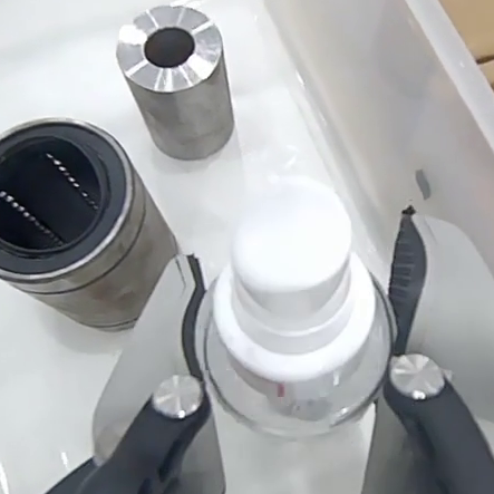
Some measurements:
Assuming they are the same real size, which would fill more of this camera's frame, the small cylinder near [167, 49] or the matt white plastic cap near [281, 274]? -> the matt white plastic cap
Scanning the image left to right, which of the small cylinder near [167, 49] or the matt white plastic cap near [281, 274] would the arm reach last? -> the matt white plastic cap
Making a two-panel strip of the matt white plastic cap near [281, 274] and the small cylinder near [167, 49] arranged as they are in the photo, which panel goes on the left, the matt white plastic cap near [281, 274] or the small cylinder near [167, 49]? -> the small cylinder
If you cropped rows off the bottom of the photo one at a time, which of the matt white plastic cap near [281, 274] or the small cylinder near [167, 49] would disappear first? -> the matt white plastic cap
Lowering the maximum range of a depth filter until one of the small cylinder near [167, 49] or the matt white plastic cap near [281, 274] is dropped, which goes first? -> the small cylinder
